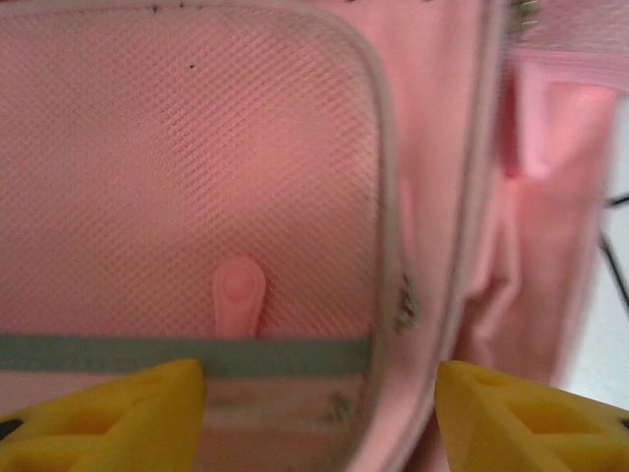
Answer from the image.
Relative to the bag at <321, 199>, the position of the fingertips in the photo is lower.
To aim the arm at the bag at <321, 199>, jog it 0.1 centimeters to the right and 3.7 centimeters up.
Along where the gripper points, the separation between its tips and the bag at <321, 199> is 2.5 centimeters.
